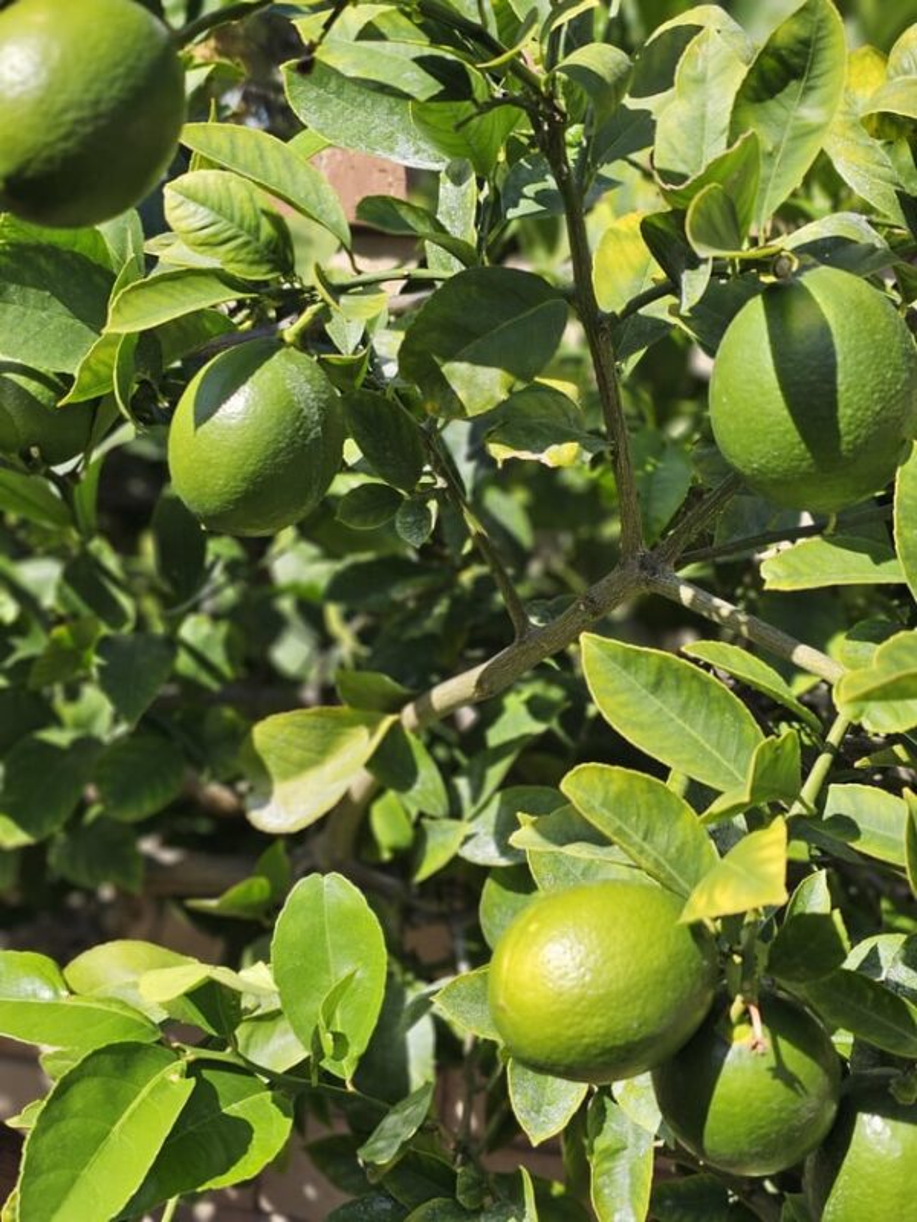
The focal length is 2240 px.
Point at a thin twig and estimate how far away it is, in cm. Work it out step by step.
Position in the image: (596, 338)
Endpoints: (554, 118), (636, 555)
Apparent size = √((636 − 554)² + (555 − 118)²) = 445 px
Physical size ≈ 14.6 cm
Depth = focal length × physical size / apparent size = 2240 × 14.6 / 445 = 73.5 cm
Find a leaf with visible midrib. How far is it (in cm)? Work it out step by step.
Position in the image: (671, 711)
Endpoints: (583, 648), (748, 764)
Apparent size = √((748 − 583)² + (764 − 648)²) = 202 px
Physical size ≈ 6.4 cm
Depth = focal length × physical size / apparent size = 2240 × 6.4 / 202 = 71.0 cm
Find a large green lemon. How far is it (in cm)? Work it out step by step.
Position in the image: (601, 981)
Endpoints: (491, 1011), (714, 949)
Apparent size = √((714 − 491)² + (1011 − 949)²) = 231 px
Physical size ≈ 6.7 cm
Depth = focal length × physical size / apparent size = 2240 × 6.7 / 231 = 65.0 cm
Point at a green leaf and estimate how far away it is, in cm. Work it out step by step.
Position in the image: (329, 961)
Endpoints: (318, 874), (346, 1077)
Apparent size = √((346 − 318)² + (1077 − 874)²) = 205 px
Physical size ≈ 7.3 cm
Depth = focal length × physical size / apparent size = 2240 × 7.3 / 205 = 79.8 cm
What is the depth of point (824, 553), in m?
0.76
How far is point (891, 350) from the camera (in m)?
0.68
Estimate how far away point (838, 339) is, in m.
0.67
